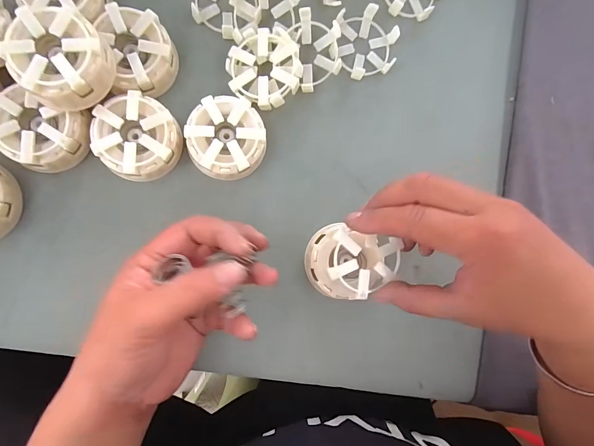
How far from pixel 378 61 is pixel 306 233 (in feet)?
0.540

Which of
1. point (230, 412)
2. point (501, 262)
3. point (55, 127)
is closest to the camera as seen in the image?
point (501, 262)

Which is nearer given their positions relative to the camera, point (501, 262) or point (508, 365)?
point (501, 262)

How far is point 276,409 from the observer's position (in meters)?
0.341

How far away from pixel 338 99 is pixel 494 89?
0.493 ft

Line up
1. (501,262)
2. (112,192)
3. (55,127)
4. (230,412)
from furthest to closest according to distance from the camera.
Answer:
(230,412) > (112,192) > (55,127) > (501,262)

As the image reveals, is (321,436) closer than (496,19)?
Yes

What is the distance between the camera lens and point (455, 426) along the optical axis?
335 millimetres

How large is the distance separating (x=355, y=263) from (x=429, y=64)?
0.203 m

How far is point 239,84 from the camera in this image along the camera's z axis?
0.886 ft

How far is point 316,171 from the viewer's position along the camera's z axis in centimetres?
30.0

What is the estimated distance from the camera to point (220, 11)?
0.924ft

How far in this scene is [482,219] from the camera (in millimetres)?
191

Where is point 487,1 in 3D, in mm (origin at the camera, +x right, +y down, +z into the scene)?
(177, -205, 322)

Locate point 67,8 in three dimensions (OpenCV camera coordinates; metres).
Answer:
(-0.149, -0.139, 0.217)

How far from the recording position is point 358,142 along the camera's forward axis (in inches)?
12.10

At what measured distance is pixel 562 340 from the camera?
0.200 meters

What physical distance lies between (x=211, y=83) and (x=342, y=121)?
0.388 ft

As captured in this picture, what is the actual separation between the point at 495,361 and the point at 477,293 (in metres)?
0.147

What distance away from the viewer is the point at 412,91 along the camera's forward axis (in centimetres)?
31.1

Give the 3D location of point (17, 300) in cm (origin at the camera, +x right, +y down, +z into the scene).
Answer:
(-21.7, 6.0, 25.2)

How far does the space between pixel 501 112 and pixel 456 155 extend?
6.0 cm
